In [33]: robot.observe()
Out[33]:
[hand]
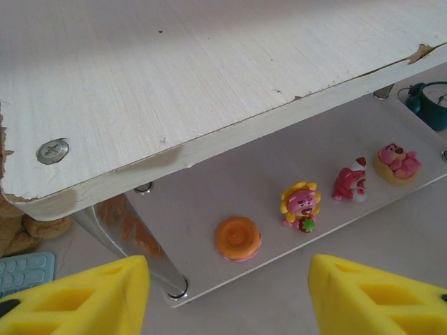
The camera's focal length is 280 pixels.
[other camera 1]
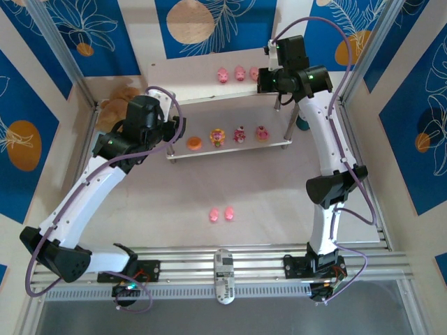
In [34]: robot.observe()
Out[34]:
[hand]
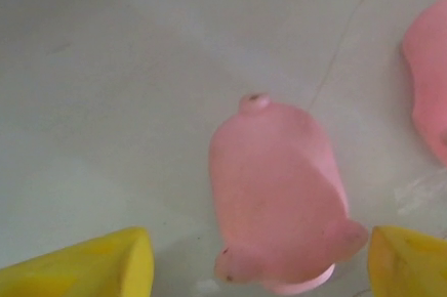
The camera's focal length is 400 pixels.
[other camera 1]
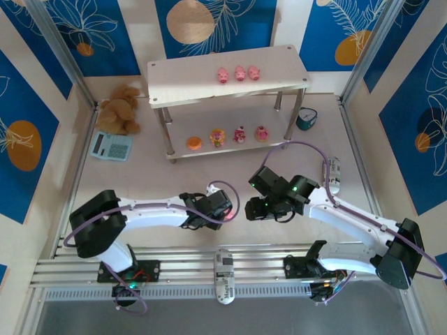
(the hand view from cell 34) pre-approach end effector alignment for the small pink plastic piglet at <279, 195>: 0.4 cm right; 1.4 cm up
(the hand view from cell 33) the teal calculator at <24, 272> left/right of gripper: Left
